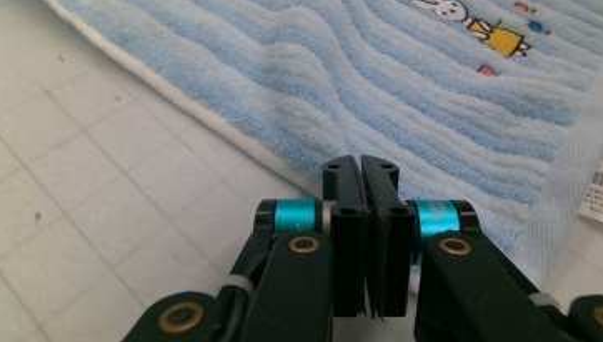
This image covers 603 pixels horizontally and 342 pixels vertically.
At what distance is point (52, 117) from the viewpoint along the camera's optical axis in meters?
0.128

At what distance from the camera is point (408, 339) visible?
0.093 meters

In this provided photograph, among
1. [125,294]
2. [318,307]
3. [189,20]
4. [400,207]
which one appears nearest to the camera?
[318,307]

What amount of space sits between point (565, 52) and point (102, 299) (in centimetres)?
21.4

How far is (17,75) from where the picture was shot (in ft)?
0.452

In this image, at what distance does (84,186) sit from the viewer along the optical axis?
11.6cm

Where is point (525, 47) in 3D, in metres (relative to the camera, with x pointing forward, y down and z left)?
(0.166, -0.059, -0.107)

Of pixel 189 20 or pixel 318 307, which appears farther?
pixel 189 20

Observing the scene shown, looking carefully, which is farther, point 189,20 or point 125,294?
point 189,20

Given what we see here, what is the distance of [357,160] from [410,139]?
3.3 cm

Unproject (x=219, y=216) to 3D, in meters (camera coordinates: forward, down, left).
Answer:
(0.113, 0.014, 0.025)

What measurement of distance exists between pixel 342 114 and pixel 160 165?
67 millimetres

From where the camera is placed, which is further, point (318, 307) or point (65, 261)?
point (65, 261)

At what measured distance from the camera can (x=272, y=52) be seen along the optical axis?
6.00 inches

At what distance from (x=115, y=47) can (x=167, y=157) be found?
60 millimetres

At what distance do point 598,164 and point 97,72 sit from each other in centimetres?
19.5

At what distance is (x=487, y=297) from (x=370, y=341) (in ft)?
0.148

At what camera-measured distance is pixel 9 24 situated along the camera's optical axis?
0.497 feet

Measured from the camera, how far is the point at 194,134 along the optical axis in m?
0.128

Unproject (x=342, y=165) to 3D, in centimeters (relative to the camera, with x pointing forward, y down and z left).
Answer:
(9.6, -0.1, -1.1)

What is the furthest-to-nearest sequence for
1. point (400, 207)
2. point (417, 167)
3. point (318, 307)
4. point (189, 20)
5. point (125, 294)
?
point (189, 20)
point (417, 167)
point (125, 294)
point (400, 207)
point (318, 307)

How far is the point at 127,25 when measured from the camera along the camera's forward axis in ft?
0.510

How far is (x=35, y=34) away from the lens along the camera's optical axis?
150mm
